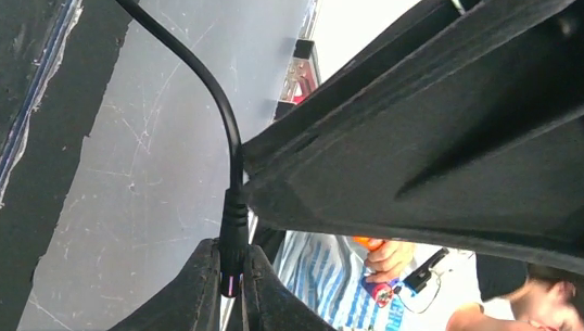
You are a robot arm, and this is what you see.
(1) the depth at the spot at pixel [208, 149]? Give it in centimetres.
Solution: 49.0 centimeters
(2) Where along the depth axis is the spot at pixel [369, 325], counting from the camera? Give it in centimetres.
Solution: 107.8 centimeters
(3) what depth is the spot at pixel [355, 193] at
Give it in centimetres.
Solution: 11.0 centimeters
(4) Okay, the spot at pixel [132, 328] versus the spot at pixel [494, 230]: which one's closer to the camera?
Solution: The spot at pixel [132, 328]
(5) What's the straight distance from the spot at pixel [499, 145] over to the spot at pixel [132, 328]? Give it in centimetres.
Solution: 8.3 centimeters
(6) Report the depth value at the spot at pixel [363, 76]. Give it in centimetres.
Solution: 14.4 centimeters
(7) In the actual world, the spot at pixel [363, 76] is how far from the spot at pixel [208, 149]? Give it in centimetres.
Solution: 36.3 centimeters
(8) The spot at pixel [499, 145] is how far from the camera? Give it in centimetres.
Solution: 10.5 centimeters
